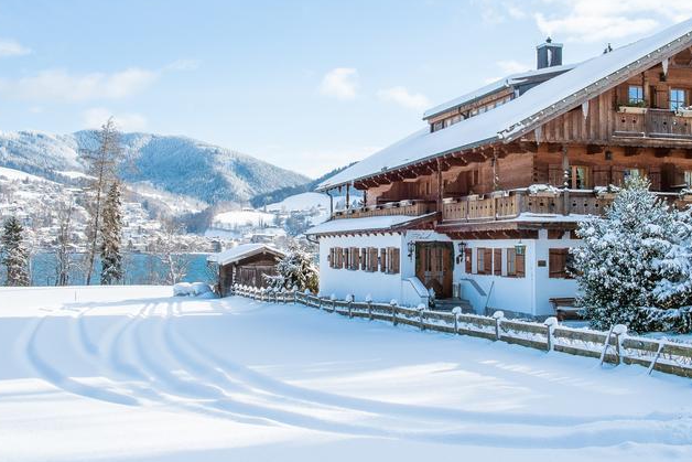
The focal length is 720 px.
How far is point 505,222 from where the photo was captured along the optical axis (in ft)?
86.5

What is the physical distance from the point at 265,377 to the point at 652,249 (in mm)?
12002

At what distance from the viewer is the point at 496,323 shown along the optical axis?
20151 mm

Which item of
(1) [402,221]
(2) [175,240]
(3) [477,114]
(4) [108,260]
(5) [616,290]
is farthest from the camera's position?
(2) [175,240]

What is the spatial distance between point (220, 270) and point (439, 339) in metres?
34.8

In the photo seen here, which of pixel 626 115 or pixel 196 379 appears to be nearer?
pixel 196 379

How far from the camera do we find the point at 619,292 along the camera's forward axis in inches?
826

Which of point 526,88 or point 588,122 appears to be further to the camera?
point 526,88

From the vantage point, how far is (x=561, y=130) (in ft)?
86.9

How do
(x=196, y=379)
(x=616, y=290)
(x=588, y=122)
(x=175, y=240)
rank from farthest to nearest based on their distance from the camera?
(x=175, y=240) → (x=588, y=122) → (x=616, y=290) → (x=196, y=379)

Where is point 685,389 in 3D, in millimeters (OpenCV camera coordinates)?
(6254, 2917, 13153)

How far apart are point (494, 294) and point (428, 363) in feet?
40.3

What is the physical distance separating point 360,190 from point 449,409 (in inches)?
1400

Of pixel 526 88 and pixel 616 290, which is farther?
pixel 526 88

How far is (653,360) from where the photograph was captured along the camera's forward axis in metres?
14.7

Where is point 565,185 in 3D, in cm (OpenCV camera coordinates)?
(814, -167, 2631)

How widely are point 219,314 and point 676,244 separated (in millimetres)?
21177

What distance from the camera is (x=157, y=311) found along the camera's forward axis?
3639 centimetres

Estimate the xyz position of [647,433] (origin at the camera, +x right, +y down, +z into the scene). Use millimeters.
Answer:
(4412, 2963, 10533)

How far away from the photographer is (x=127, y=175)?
68.6 meters

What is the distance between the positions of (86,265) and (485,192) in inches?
1602

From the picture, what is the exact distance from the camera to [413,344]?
21.1 metres

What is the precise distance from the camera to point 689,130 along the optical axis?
27784 mm
